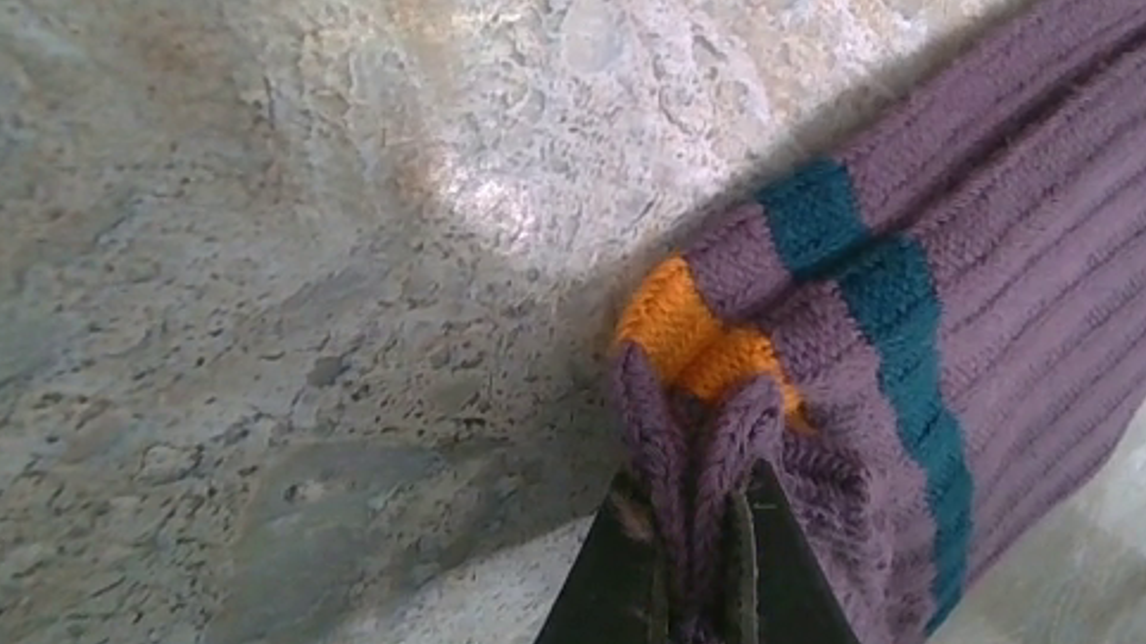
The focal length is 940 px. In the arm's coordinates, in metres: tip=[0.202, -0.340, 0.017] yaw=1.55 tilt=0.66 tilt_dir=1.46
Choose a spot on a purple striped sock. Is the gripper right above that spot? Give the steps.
Purple striped sock: at (1109, 234)
Where the gripper would land: (641, 460)
Gap right in the picture ≈ 0.070 m
Gap up in the picture ≈ 0.007 m
Picture right, in the arm's axes = (cos(yaw), sin(yaw)) = (cos(1.55), sin(1.55)) = (0.021, 1.000)
Picture up, in the arm's axes = (-sin(yaw), cos(yaw)) = (-1.000, 0.021)
Move = gap right × picture right + gap up × picture up = 0.070 × (0.021, 1.000) + 0.007 × (-1.000, 0.021) = (-0.006, 0.070) m
Goal = tip + move = (0.202, -0.340) + (-0.006, 0.070) = (0.196, -0.270) m
Length of the move = √((-0.006)² + 0.070²) = 0.070 m
Lined up (within 0.02 m)? 0.070 ≥ 0.02, so no
